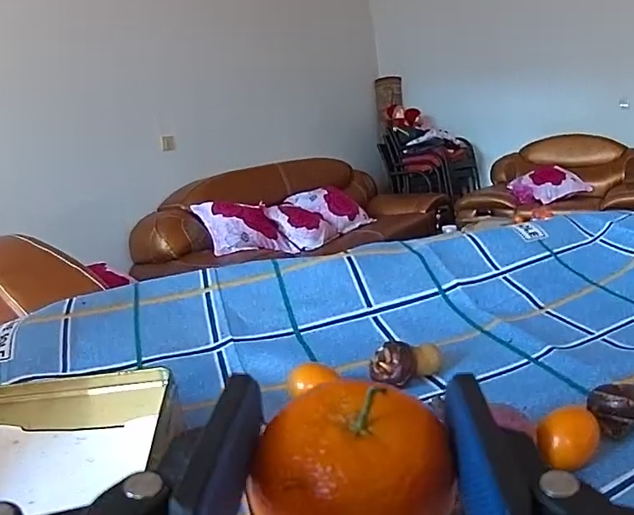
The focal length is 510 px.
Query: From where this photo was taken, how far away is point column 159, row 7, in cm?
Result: The camera is 287.1cm from point column 159, row 7.
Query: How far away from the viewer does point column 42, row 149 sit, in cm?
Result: 237.6cm or so.
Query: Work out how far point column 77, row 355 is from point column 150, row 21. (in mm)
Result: Straight line: 2961mm.
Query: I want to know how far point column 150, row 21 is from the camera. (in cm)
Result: About 283.5cm from the camera.
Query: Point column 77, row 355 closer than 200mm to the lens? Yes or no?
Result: no
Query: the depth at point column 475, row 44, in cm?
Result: The depth is 414.5cm.
